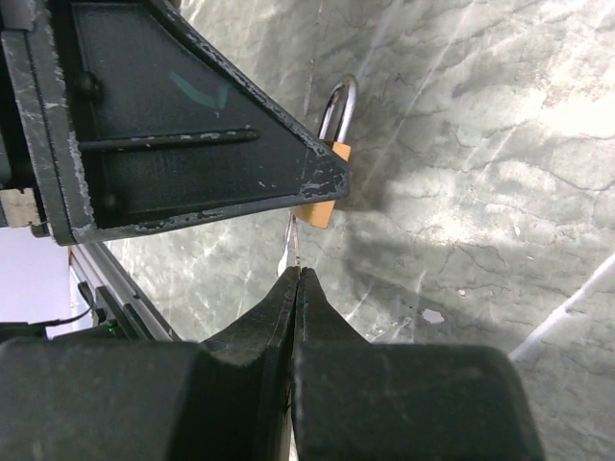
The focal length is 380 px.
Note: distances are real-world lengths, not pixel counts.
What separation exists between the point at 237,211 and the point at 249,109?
3.1 centimetres

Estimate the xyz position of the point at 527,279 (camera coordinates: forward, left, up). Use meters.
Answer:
(0.111, -0.063, -0.015)

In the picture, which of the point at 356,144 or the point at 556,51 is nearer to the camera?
the point at 556,51

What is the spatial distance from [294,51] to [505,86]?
0.336ft

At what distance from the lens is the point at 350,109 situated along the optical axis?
0.13 metres

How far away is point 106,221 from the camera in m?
0.10

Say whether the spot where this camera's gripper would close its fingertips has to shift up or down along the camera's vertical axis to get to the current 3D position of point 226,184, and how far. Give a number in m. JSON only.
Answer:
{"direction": "up", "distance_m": 0.032}

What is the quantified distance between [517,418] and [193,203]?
0.330 ft

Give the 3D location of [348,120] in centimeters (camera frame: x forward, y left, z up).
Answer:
(13.5, -1.2, 3.9)

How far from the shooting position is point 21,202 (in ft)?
0.28

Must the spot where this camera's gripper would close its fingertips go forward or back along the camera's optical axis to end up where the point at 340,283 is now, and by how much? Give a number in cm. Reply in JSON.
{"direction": "forward", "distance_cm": 2.0}

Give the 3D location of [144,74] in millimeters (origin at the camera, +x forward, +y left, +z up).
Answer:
(101, 46, 42)

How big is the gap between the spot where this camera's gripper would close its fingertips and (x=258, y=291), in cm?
7.7

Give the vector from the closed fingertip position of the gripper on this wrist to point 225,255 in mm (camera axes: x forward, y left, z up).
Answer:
(96, 52, 1)

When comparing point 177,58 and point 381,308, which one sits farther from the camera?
point 381,308

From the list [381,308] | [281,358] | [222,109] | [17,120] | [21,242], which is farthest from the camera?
[21,242]

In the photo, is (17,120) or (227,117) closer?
(17,120)

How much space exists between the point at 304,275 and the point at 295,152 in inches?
1.67

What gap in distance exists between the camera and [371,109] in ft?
0.48

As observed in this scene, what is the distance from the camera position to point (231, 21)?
0.701ft

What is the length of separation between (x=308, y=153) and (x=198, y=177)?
0.04 metres

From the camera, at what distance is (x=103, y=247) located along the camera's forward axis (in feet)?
1.60

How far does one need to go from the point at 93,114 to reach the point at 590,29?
12.9 centimetres

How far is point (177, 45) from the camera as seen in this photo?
0.339ft

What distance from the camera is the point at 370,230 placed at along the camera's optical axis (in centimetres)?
15.3

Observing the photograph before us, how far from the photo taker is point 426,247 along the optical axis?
0.14 metres

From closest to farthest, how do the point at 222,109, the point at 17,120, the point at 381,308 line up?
the point at 17,120 → the point at 222,109 → the point at 381,308
